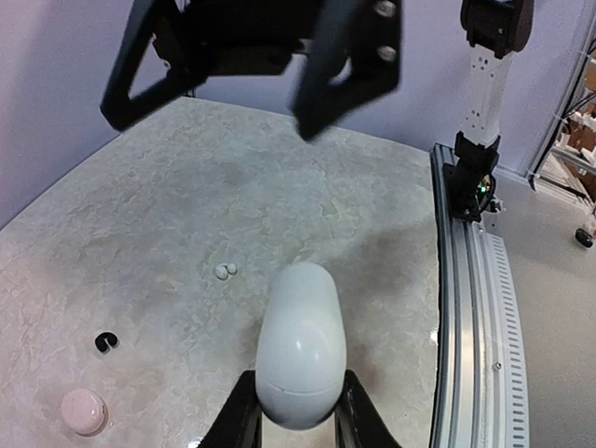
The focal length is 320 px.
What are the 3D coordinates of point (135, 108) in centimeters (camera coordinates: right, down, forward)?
(-7.3, -5.2, 12.6)

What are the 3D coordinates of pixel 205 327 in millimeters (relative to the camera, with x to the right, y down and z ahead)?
(-107, 120, 351)

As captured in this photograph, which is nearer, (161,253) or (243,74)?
(243,74)

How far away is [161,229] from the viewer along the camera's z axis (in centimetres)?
45.6

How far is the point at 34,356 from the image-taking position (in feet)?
0.89

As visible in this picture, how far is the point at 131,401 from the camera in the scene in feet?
0.88

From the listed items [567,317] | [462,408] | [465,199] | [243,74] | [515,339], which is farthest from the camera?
[465,199]

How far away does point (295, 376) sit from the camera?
71 millimetres

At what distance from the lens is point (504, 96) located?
64.7 centimetres

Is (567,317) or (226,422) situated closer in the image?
(226,422)

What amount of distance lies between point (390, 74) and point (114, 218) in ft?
1.55

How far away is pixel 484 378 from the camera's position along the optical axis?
0.33 metres

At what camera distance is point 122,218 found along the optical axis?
460 mm

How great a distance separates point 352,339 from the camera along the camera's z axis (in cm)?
36.2

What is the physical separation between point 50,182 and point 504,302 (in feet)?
2.78

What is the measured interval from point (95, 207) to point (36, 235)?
0.379ft

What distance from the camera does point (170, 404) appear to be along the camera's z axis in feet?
0.91

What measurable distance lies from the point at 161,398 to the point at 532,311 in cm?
53.2

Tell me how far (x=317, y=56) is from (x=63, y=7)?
0.63m

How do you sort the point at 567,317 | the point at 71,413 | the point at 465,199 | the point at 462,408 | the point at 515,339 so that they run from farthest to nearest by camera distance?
the point at 465,199 → the point at 567,317 → the point at 515,339 → the point at 462,408 → the point at 71,413

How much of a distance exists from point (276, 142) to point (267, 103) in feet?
0.78

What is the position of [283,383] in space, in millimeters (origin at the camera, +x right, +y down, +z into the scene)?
(-3, 38, 71)

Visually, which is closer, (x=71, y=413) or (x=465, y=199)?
(x=71, y=413)
